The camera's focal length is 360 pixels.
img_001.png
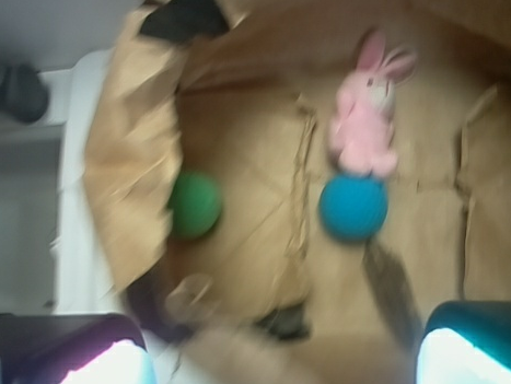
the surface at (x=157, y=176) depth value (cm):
14.6
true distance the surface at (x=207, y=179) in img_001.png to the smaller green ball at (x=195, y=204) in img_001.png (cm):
2.0
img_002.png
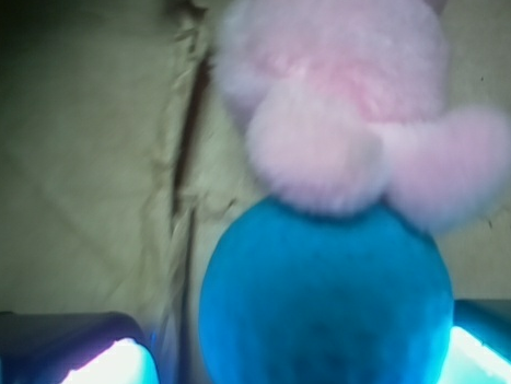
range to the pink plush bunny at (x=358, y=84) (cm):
4.9
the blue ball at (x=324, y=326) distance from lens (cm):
4.3
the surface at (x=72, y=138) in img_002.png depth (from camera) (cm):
8.3
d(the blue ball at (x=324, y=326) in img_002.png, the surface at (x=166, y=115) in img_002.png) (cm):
5.6
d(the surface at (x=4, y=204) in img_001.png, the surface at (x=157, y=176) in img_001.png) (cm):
24.9
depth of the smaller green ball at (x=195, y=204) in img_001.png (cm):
21.2
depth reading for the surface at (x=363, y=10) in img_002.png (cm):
5.1
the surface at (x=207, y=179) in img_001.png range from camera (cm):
22.4
